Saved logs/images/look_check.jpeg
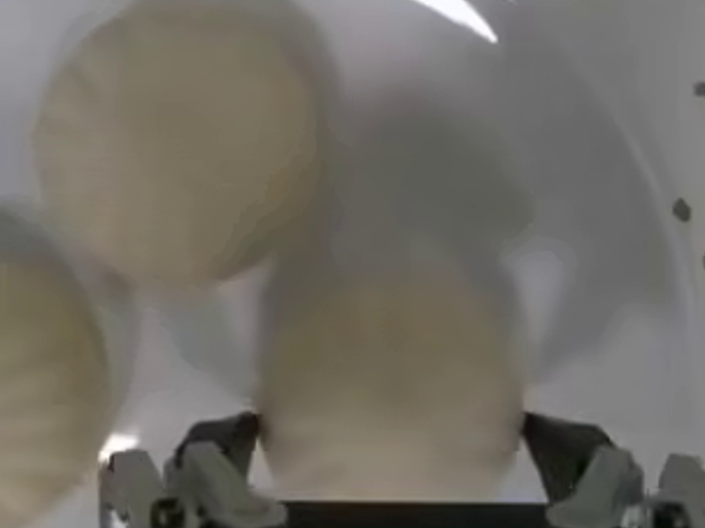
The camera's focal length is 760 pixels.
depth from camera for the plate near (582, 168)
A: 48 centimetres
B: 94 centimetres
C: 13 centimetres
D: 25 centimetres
D
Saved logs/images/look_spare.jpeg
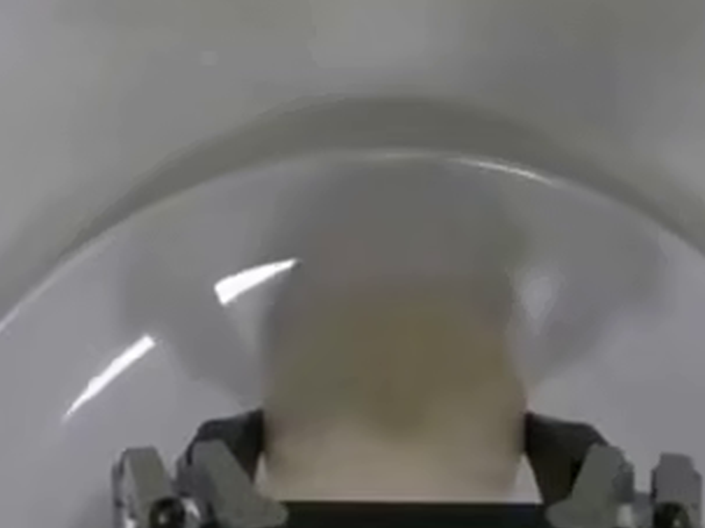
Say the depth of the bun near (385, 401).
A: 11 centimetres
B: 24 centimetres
B
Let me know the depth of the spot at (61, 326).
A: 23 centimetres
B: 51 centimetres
A
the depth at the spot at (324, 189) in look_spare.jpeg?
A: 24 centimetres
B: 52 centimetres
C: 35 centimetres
A
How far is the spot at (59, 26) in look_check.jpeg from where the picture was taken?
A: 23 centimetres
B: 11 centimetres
A
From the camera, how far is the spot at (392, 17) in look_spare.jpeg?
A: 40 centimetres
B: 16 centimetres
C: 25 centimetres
C
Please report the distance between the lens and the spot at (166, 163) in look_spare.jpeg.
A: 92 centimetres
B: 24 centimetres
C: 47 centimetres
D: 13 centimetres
B
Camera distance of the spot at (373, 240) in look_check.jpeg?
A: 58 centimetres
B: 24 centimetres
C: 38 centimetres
B
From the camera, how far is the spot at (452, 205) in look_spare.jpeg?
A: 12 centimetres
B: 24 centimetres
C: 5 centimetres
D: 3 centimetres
B
